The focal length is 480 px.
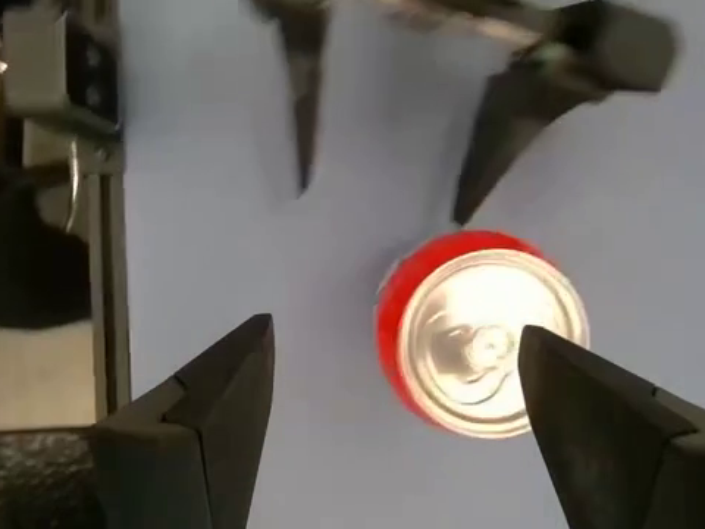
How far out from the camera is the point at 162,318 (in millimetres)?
247

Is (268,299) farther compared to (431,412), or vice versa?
(268,299)

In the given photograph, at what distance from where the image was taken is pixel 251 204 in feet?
0.812

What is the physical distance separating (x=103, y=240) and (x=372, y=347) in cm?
14.8

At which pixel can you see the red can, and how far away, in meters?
[481,353], 0.134 meters

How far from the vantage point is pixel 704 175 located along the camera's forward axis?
0.801 ft

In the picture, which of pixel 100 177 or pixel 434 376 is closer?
pixel 434 376

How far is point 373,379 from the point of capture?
24.6 cm

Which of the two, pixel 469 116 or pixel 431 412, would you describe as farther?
pixel 469 116

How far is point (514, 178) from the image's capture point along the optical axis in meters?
0.246

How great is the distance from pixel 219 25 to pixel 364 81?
81mm

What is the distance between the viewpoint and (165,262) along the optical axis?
247 millimetres

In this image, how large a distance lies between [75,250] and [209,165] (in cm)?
8.0

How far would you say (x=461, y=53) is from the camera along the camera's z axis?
0.247 metres

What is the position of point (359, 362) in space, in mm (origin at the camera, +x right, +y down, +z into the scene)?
(3, 50, 246)

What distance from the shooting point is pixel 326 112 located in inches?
9.75

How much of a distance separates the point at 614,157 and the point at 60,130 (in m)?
0.271

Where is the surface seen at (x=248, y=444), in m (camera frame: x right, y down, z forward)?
(-0.018, 0.032, 0.084)
